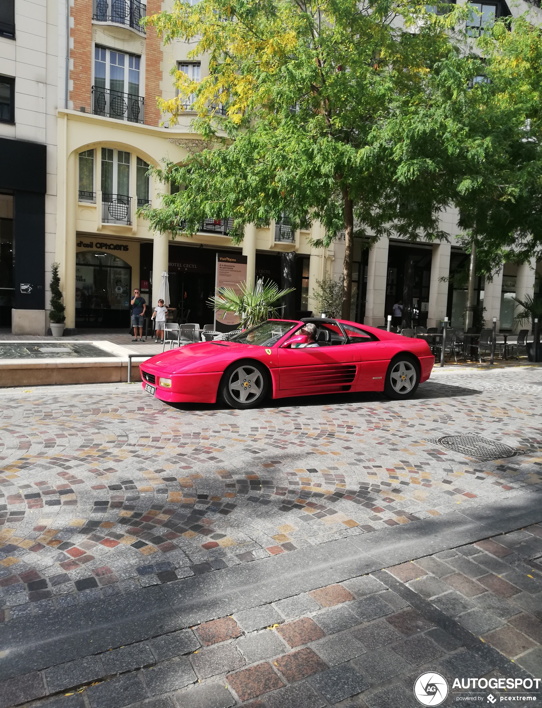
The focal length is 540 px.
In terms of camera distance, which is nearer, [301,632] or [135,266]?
[301,632]

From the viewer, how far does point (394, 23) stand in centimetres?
2378

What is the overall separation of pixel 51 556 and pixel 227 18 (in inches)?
552

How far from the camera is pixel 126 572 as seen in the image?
10.5 feet

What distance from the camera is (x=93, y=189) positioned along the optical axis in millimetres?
20844

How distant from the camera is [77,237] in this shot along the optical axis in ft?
72.8

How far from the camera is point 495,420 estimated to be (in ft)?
25.3

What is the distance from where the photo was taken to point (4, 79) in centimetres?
1878

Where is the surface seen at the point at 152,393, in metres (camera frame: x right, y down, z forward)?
(-1.73, 0.58, 7.93)

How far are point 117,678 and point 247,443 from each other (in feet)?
12.0

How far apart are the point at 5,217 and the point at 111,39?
7827 mm

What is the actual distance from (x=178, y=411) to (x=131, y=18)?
1908 centimetres

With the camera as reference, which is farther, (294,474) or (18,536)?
(294,474)

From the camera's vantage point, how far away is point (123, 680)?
92.7 inches

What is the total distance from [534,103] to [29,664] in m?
16.7

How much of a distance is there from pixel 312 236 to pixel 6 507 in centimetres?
2231

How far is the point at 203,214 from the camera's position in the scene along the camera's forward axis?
14.5 meters

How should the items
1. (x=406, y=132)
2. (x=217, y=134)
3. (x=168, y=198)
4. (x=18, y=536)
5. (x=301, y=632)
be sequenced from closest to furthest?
(x=301, y=632) < (x=18, y=536) < (x=406, y=132) < (x=168, y=198) < (x=217, y=134)

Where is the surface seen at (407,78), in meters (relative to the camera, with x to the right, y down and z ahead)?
(3.40, -6.89, 13.55)

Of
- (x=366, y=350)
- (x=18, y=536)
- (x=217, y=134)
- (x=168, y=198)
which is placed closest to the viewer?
(x=18, y=536)

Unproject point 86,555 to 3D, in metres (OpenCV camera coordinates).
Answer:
(-1.15, 1.25, 3.39)

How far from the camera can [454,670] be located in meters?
2.47

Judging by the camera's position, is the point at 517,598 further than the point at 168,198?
No
